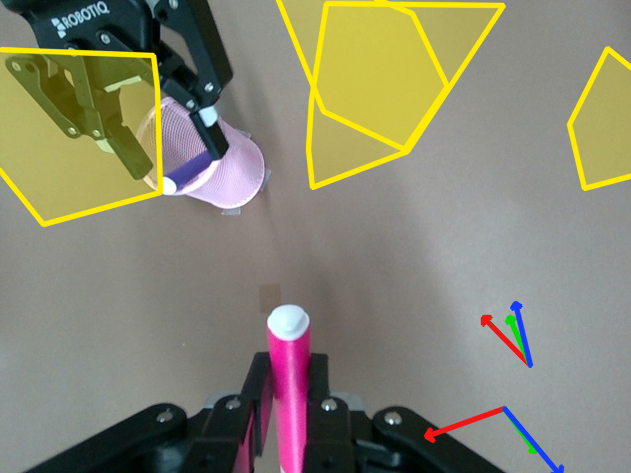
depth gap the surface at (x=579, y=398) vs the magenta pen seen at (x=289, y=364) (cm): 18.1
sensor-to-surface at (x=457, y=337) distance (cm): 34.8
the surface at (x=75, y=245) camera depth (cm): 47.3
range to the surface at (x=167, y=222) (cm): 44.0
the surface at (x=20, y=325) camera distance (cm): 48.6
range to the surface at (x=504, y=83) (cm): 35.5
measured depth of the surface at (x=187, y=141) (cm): 37.2
